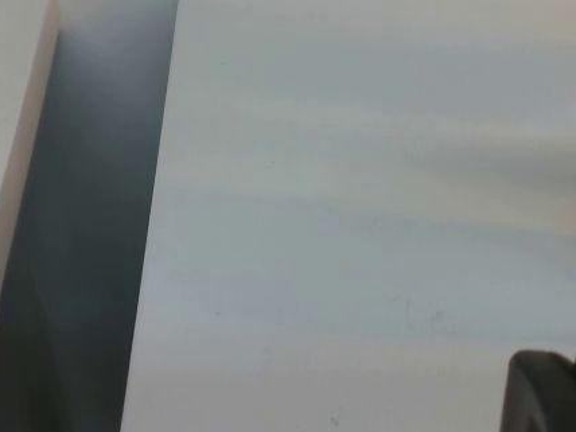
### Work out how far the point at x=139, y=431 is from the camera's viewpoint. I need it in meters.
0.34

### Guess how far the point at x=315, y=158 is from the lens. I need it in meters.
0.45

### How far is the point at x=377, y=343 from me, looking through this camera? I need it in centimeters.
37

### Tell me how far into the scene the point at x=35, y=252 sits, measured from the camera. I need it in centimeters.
70

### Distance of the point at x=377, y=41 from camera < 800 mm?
Yep.

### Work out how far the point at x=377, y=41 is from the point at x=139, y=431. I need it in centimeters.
30

